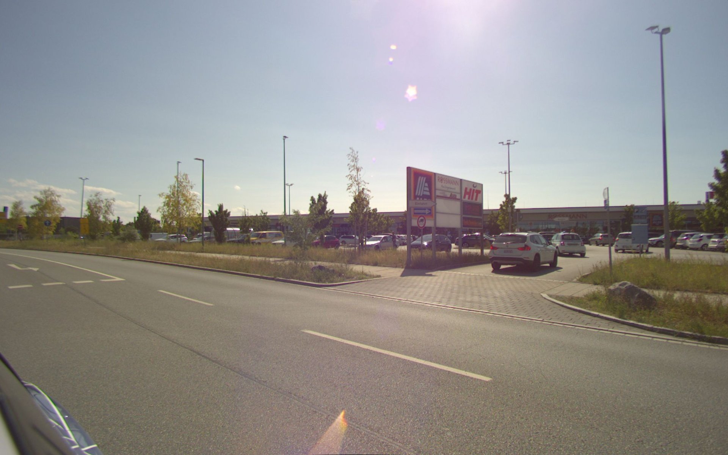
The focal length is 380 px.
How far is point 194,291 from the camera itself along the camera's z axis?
10051mm

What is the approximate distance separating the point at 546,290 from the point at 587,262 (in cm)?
1128

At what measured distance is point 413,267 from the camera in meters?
16.0

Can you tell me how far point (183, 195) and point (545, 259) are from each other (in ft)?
106

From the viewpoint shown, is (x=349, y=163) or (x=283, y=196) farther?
(x=283, y=196)

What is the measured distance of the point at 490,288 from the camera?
10927 mm

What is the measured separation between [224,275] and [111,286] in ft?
14.2

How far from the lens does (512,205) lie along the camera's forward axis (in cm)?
4248

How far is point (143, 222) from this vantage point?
50419 mm

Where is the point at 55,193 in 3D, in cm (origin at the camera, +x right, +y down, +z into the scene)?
(-4429, -462, 5525)

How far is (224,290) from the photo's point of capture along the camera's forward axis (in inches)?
413

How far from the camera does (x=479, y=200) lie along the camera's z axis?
23.4 m

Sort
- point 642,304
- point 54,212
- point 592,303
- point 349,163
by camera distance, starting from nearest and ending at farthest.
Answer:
point 642,304, point 592,303, point 349,163, point 54,212

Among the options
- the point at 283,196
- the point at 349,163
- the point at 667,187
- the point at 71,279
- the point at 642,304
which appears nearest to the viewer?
the point at 642,304

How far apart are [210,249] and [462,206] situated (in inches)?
746

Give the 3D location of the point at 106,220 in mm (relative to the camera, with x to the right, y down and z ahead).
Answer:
(-31374, -758, 47103)

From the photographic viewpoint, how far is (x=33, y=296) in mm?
8908

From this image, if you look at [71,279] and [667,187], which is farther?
[667,187]

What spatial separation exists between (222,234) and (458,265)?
3198 cm

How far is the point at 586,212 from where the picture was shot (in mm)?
68818

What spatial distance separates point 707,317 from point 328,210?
27127 millimetres

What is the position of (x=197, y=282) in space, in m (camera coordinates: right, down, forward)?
(-5.13, 1.74, 12.05)

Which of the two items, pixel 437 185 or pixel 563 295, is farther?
pixel 437 185
